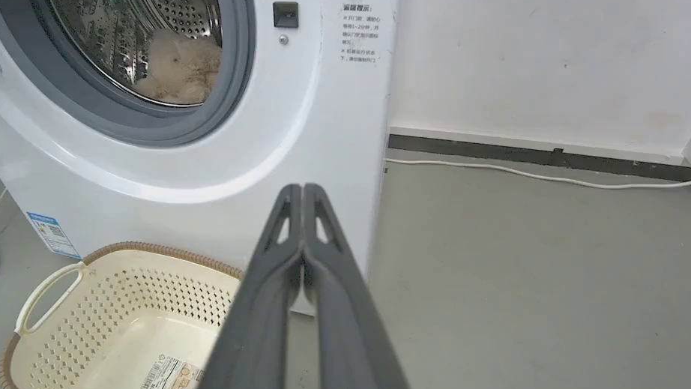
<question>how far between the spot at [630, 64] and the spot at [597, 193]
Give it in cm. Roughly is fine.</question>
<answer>27 cm</answer>
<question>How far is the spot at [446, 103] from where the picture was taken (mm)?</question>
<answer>896 mm</answer>
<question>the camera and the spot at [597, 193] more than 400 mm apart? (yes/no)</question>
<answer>yes</answer>
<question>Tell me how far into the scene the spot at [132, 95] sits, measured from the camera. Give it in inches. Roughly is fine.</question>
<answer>21 in</answer>
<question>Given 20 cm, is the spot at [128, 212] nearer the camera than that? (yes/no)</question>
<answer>no</answer>
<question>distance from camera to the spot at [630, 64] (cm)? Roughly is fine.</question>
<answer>78 cm</answer>
